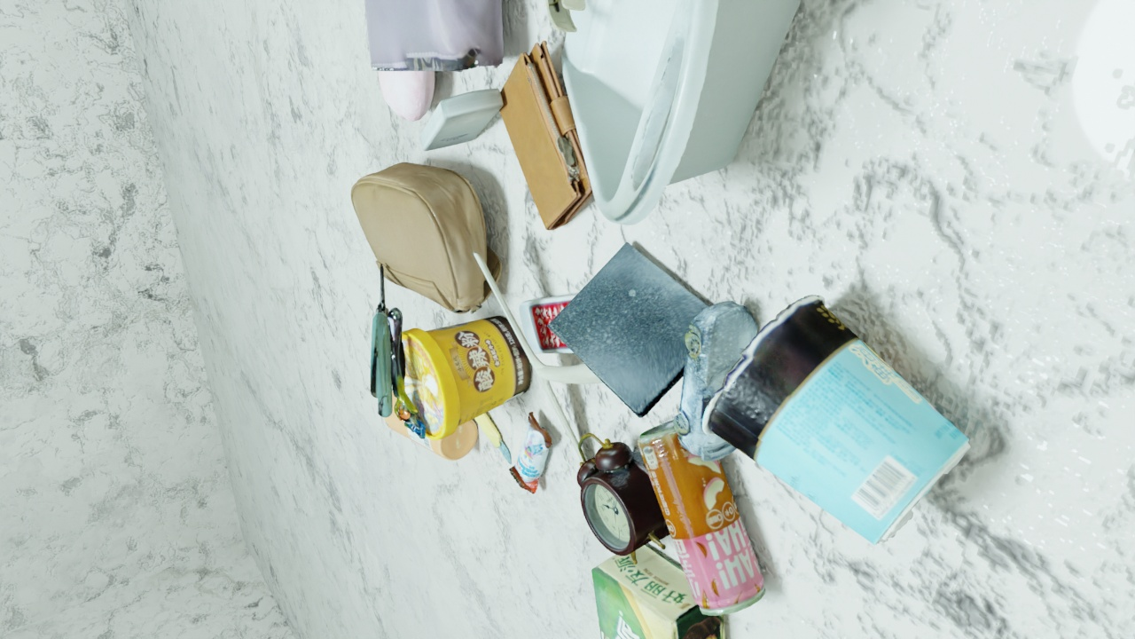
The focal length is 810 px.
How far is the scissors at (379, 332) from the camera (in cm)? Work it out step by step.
Opposite edges: (381, 268), (381, 415)
True span across the line of sight ≈ 16.2 cm
Span in pixels = 415 − 268 = 147 px
Depth = focal length × true span / span in pixels = 810 × 16.2 / 147 = 89.3 cm
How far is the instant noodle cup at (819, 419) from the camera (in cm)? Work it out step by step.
Opposite edges: (743, 351), (914, 507)
True span across the line of sight ≈ 13.6 cm
Span in pixels = √((914 − 743)² + (507 − 351)²) = 231 px
Depth = focal length × true span / span in pixels = 810 × 13.6 / 231 = 47.7 cm
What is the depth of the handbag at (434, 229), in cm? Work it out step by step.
Opposite edges: (401, 163), (457, 313)
True span across the line of sight ≈ 17.2 cm
Span in pixels = √((457 − 401)² + (313 − 163)²) = 160 px
Depth = focal length × true span / span in pixels = 810 × 17.2 / 160 = 87.1 cm
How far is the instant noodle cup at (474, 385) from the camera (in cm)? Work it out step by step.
Opposite edges: (405, 391), (518, 340)
True span across the line of sight ≈ 13.3 cm
Span in pixels = √((518 − 405)² + (391 − 340)²) = 124 px
Depth = focal length × true span / span in pixels = 810 × 13.3 / 124 = 86.9 cm
